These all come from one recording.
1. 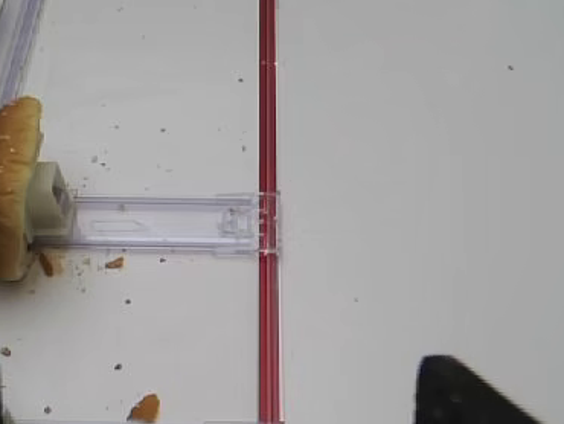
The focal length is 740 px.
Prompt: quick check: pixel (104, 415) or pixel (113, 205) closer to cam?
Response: pixel (104, 415)

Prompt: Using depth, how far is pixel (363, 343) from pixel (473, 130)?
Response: ~161 mm

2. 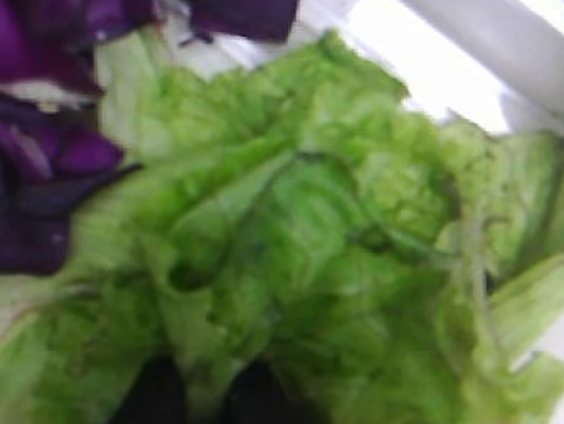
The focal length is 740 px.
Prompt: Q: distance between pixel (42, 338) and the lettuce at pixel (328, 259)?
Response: ~47 mm

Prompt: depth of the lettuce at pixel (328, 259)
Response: ~109 mm

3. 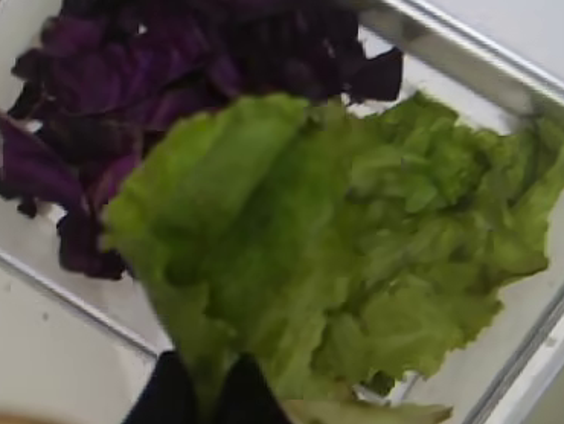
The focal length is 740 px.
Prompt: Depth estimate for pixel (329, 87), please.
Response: ~249 mm

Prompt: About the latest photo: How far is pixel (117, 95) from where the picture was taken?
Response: ~242 mm

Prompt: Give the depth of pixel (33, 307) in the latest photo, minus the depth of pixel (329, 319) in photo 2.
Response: 168 mm

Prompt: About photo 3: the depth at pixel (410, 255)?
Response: ~247 mm

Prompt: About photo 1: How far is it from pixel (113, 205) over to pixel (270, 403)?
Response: ~143 mm

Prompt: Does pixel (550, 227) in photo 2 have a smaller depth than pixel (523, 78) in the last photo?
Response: yes

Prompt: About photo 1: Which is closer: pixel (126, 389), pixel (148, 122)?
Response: pixel (126, 389)

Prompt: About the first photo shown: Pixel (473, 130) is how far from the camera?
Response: ~458 mm

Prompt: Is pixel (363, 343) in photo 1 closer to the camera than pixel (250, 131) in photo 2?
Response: no

